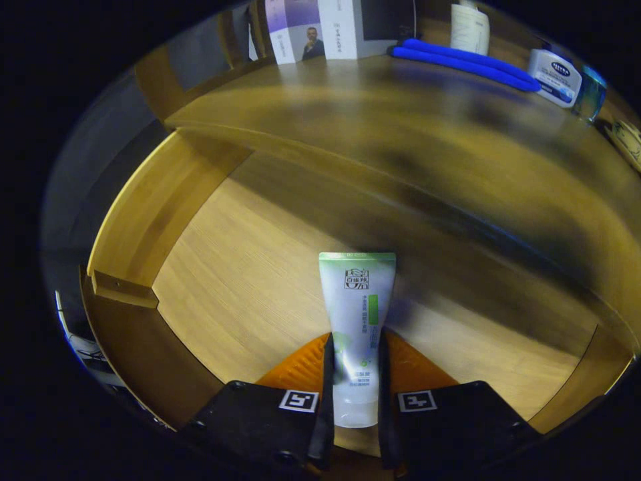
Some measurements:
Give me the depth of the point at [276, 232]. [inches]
7.6
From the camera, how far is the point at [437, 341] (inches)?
4.9
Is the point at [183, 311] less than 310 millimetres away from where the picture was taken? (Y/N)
Y
